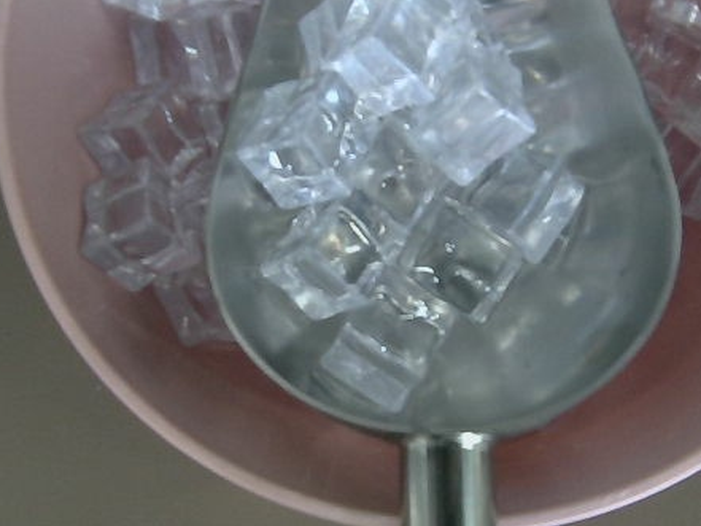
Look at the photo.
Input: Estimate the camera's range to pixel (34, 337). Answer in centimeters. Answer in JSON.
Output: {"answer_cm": 23.7}
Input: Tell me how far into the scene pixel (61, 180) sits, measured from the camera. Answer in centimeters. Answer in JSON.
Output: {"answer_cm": 18.1}
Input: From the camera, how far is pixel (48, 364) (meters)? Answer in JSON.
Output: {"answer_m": 0.234}
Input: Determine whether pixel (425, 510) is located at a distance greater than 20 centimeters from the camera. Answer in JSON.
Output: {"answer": false}
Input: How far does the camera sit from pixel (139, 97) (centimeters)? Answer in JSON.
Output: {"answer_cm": 21.2}
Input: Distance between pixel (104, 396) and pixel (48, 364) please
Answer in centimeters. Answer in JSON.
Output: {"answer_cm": 2.0}
